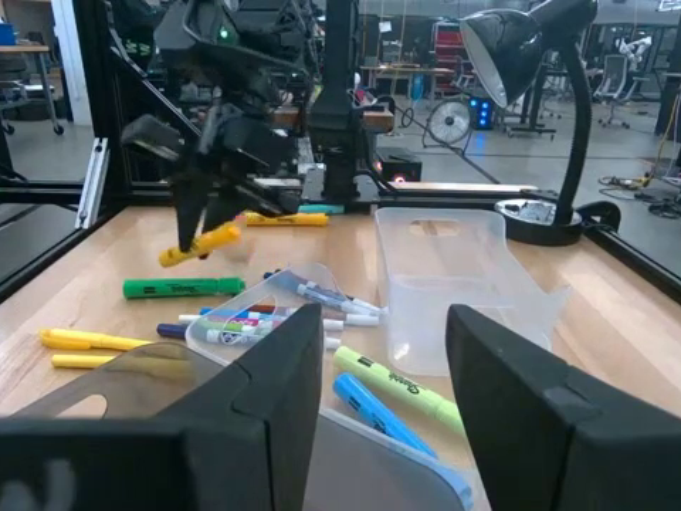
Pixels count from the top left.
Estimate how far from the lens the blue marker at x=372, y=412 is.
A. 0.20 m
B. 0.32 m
B.
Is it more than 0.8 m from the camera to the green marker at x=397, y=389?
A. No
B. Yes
A.
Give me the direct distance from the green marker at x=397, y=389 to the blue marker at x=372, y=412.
0.03 m.
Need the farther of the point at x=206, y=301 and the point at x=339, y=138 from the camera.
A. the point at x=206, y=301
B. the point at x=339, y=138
B.
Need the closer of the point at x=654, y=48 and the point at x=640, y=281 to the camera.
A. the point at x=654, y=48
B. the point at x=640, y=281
B.
